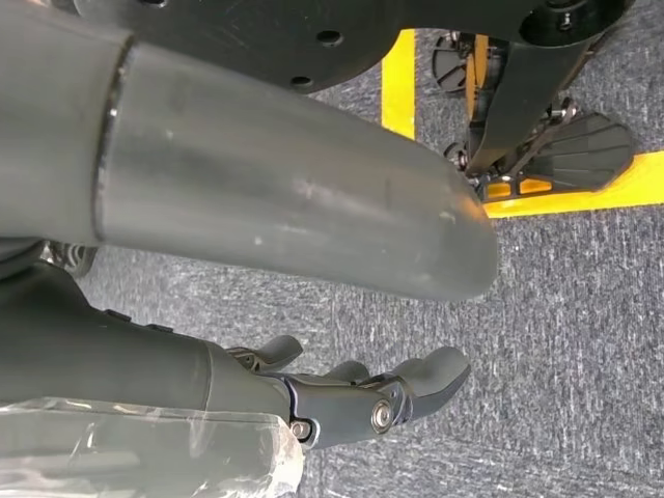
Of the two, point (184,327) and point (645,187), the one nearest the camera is point (645,187).
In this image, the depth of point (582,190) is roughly 60.2 centimetres.
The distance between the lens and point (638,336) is 56.4 centimetres.
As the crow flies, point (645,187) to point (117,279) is 120.0 centimetres.
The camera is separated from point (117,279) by 125.8 centimetres.
